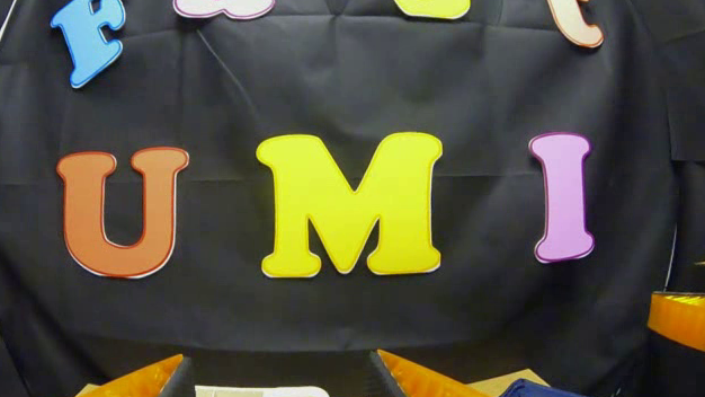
**Question:** If you stretched a string from the spot at (x=230, y=170) straight to the spot at (x=482, y=38), how long would it be, in m? Just the number.
**Answer:** 0.610

**Question:** Find the distance between the spot at (x=502, y=202) and the camera. Give it in m. Just the number.
**Answer:** 0.634

**Question:** distance from camera to the spot at (x=241, y=268), in m? Just the number.
**Answer:** 0.584

